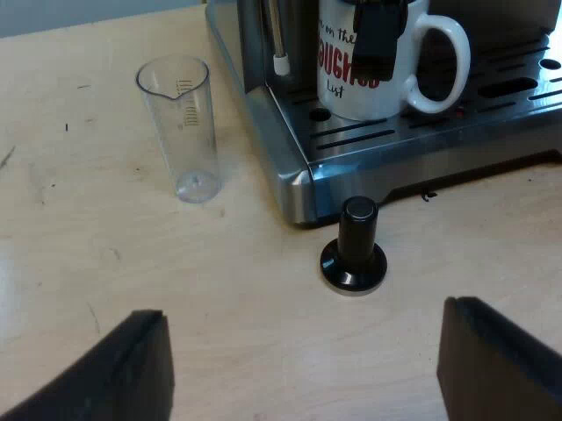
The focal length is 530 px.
In this image, the depth of the spot at 93,409 is roughly 3.1 inches.
The camera sees the spot at 10,288 at a depth of 15.6 inches.
Seen from the camera, the spot at 289,373 lies at a depth of 13.7 inches.
